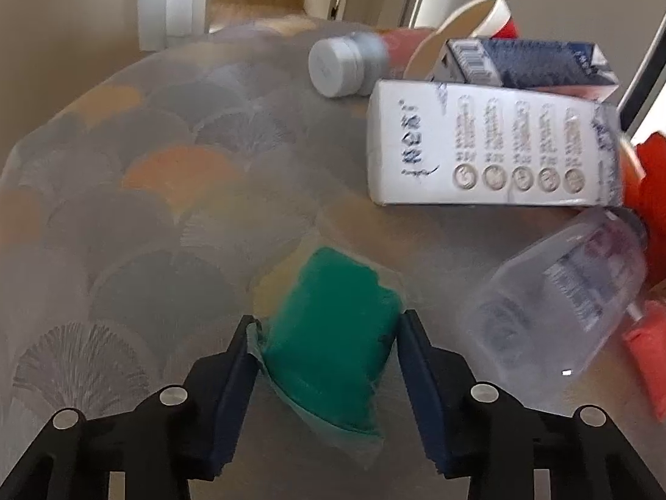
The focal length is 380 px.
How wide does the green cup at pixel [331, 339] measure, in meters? 0.038 meters.
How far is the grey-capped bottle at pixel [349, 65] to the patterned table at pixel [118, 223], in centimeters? 16.5 centimeters.
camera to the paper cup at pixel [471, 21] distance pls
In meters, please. 0.190 meters.
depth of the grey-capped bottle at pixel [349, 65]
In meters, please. 0.223 meters.
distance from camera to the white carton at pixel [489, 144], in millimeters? 157 millimeters.
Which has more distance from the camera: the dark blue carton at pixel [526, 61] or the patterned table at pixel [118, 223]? The dark blue carton.
